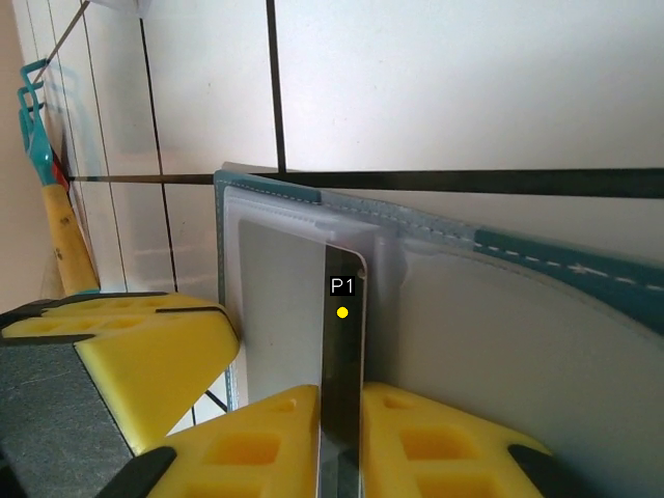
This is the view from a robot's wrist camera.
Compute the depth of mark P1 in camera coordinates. About 9.6 centimetres from the camera.
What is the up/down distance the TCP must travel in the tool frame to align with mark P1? It's 1.7 centimetres up.
